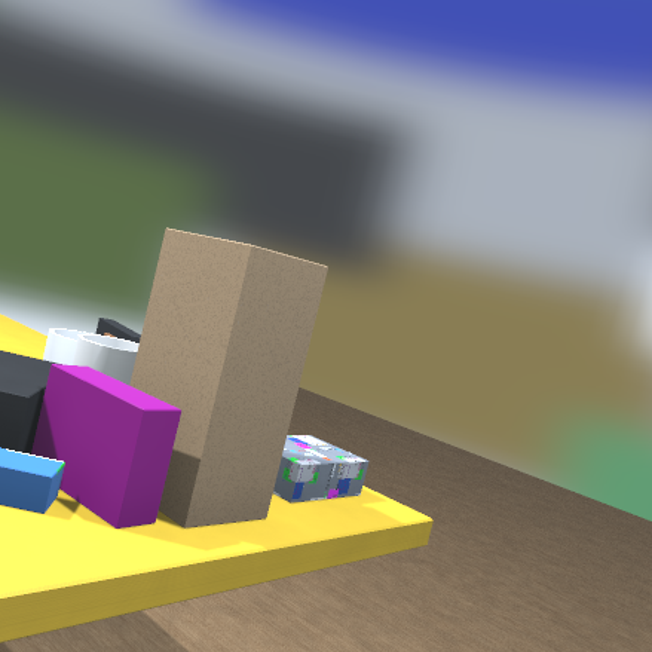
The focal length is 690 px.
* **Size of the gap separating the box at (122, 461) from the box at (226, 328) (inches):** 0.7
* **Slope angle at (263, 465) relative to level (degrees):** 90
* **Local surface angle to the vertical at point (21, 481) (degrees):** 0
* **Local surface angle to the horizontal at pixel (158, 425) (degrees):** 90
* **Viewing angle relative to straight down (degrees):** 87
